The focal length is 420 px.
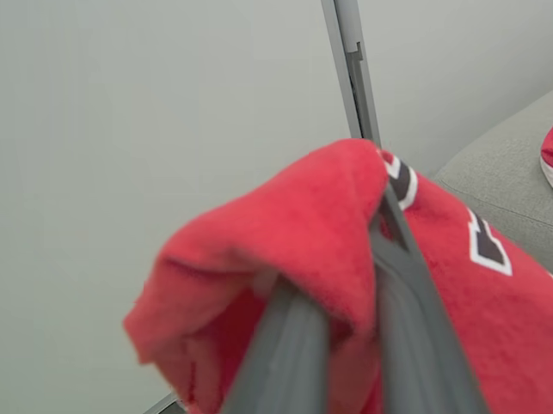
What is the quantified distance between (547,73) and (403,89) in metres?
0.625

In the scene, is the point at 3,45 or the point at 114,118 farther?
the point at 114,118

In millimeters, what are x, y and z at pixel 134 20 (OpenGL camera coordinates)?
(-181, 241, -560)

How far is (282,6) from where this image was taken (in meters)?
0.649

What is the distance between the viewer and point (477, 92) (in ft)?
3.169

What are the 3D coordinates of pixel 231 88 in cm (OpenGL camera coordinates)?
(-6.7, 18.1, -65.4)

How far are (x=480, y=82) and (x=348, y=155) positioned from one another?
1.043m

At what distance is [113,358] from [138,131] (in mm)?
345

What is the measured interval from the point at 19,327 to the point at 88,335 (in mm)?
86

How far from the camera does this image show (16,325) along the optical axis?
0.621 meters

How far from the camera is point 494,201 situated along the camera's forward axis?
1.649ft

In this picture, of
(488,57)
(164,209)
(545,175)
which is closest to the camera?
(545,175)

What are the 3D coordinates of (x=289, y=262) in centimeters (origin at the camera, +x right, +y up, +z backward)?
(0.2, -0.9, -7.0)

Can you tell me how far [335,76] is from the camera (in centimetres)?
74.3

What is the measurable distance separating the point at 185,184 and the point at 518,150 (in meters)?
0.491

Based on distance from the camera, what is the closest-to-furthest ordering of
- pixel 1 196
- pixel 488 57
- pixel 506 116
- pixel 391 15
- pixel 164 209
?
pixel 1 196 < pixel 164 209 < pixel 391 15 < pixel 488 57 < pixel 506 116

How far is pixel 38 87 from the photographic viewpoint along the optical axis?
53.8 centimetres

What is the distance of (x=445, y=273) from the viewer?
9.5cm

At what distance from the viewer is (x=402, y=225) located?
80 millimetres

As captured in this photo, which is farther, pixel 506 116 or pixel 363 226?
pixel 506 116

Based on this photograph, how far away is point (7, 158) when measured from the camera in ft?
1.803

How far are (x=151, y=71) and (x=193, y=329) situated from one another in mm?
565

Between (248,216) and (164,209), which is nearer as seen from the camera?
(248,216)
